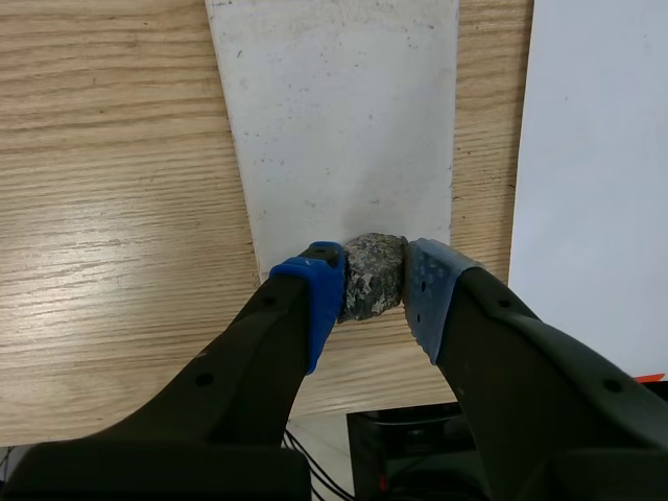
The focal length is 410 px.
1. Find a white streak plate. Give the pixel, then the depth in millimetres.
(340,125), 108 mm
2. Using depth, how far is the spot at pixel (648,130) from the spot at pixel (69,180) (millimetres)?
179 mm.
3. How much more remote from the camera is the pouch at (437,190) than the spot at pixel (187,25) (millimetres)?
Not in view.
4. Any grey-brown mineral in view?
Yes.
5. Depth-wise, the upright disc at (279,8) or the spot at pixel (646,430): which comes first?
No upright disc in this image.
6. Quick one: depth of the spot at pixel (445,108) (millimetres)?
108 mm.
